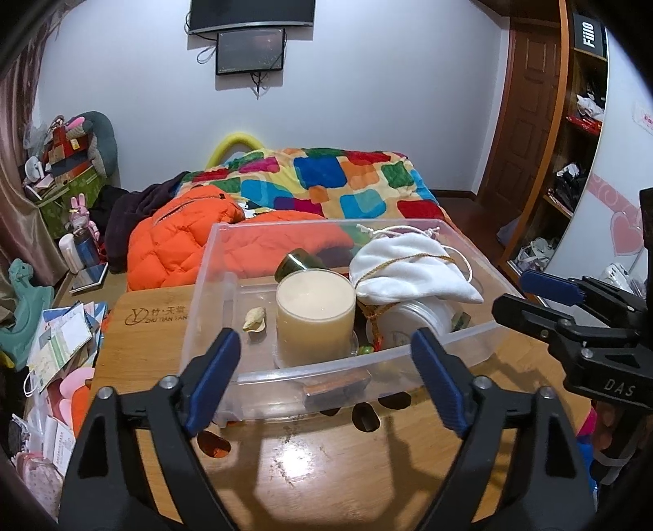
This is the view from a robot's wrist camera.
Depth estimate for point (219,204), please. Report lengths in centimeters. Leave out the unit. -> 36.7
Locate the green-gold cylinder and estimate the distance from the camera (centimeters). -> (295,261), 22.4cm
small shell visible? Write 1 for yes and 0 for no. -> 1
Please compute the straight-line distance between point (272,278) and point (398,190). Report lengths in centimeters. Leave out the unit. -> 57.8
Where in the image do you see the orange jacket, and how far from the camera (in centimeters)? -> (179,241), 32.0cm
